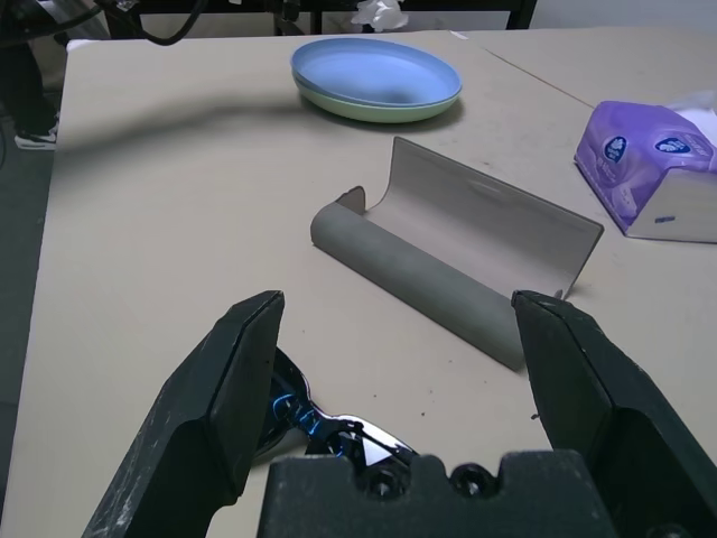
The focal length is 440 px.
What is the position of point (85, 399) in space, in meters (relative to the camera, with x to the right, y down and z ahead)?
(-0.120, 0.060, 0.195)

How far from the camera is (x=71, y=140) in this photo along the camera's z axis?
1.197ft

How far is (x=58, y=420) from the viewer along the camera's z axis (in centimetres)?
18.6

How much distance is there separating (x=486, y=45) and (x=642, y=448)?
776 millimetres

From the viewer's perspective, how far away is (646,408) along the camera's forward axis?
0.075 m

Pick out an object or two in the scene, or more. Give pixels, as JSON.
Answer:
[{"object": "case", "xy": [449, 262]}]

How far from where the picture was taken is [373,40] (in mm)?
553

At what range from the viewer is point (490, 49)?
705 mm

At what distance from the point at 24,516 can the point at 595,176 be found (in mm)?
428

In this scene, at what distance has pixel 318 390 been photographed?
21.2 centimetres

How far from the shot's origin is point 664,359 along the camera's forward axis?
0.814 feet

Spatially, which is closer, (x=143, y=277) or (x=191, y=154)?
(x=143, y=277)

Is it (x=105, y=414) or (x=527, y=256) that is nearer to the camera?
(x=105, y=414)

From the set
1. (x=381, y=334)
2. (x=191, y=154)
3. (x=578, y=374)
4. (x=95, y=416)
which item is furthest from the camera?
(x=191, y=154)

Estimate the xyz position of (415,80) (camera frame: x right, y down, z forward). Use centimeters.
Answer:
(7.3, -22.3, 52.9)

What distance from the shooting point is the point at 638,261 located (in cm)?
31.6

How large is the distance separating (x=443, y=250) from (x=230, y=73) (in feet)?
1.209

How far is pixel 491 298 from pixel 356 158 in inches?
8.13
